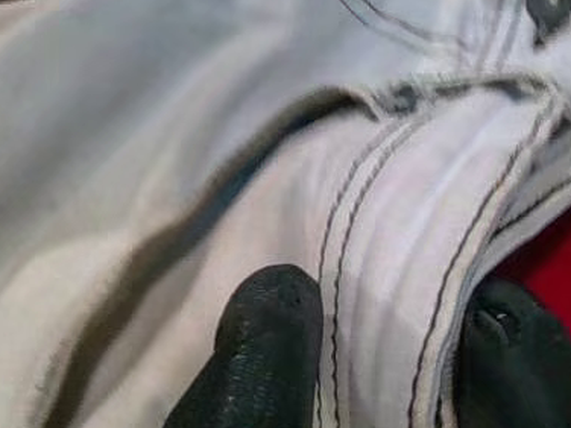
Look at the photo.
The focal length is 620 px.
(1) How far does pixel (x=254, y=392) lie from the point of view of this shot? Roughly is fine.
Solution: 7 cm.
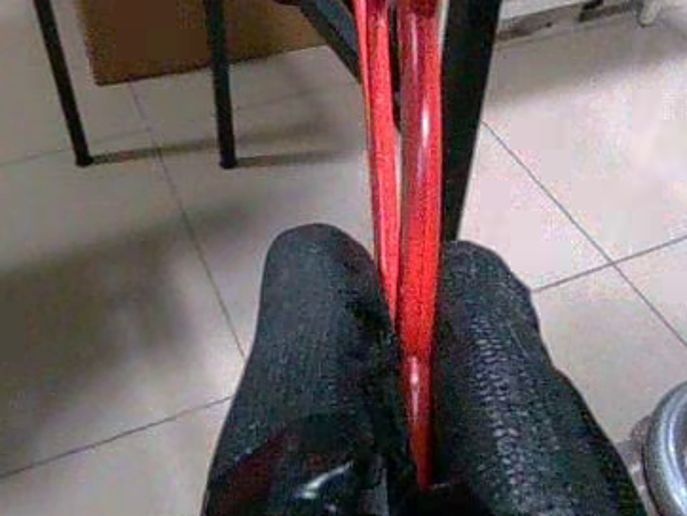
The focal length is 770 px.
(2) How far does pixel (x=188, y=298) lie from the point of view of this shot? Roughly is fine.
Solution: 99 cm.
